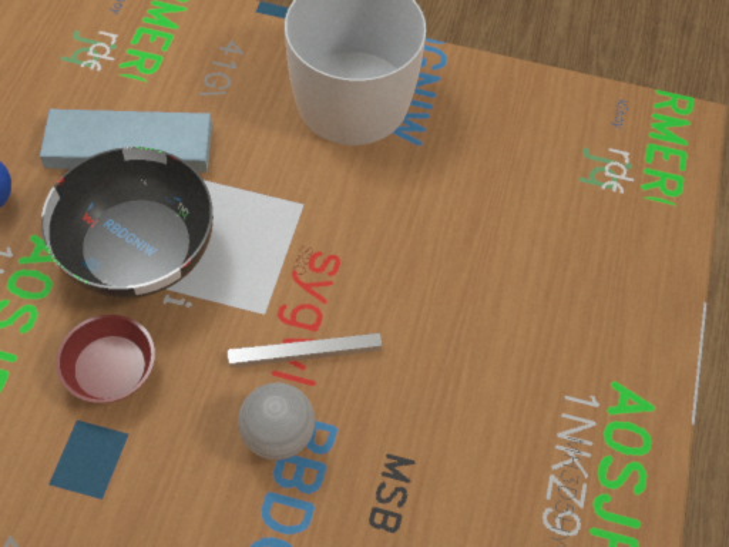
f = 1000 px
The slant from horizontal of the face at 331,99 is 88 degrees.
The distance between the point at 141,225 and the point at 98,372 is 0.102 m.
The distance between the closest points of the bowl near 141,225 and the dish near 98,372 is 0.010 m.
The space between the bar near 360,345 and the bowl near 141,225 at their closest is 0.051 m.
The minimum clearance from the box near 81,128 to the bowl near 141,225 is 0.016 m.
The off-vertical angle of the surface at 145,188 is 45 degrees.
